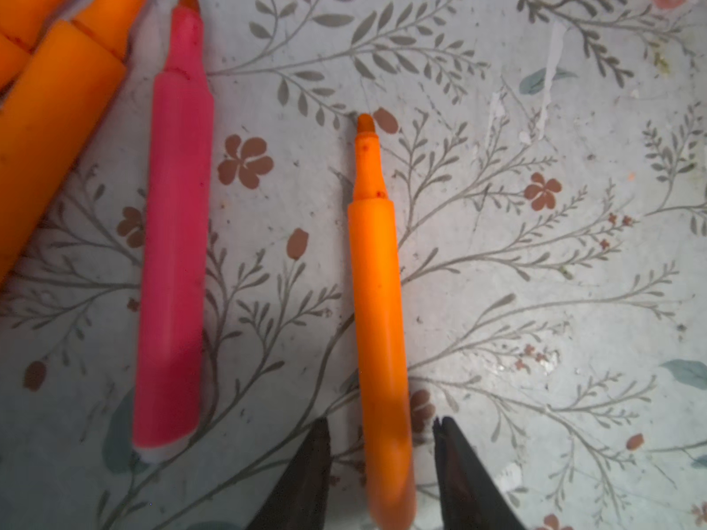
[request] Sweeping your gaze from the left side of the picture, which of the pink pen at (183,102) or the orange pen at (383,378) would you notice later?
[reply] the orange pen
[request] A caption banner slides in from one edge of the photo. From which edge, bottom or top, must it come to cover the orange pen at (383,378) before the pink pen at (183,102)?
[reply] bottom
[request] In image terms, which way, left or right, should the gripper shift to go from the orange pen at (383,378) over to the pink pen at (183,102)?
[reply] left
